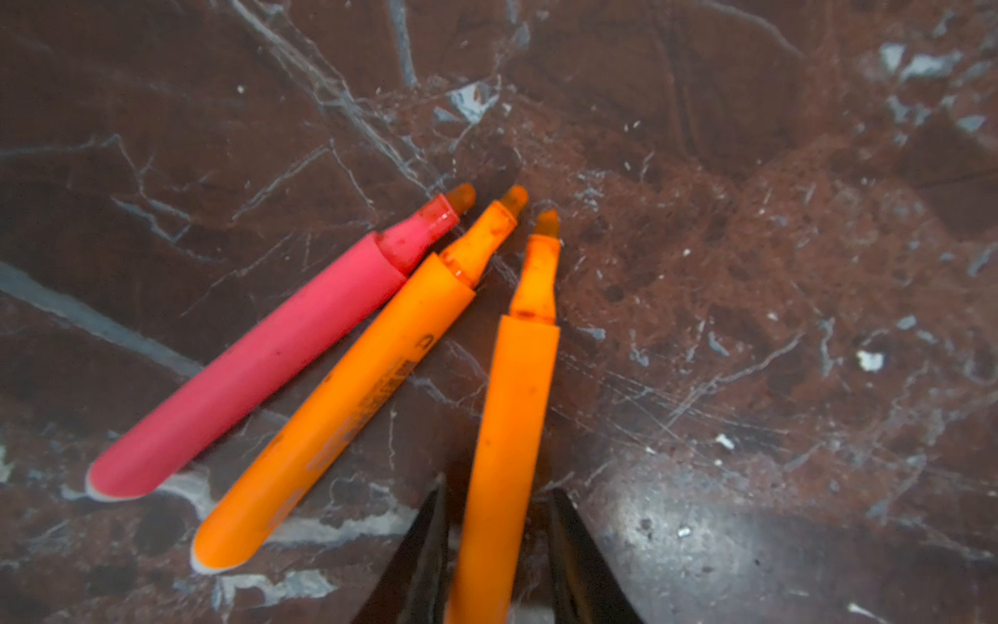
(1) With x counting up from the image's left edge, would assigning the orange pen at (524,356)'s x to the pink pen at (358,282) by mistake give an x that is too small or too large?
Solution: too large
(2) If a spotlight sweeping sideways lit the pink pen at (358,282) first and then the orange pen at (524,356), which way was it moving, right or left?
Solution: right
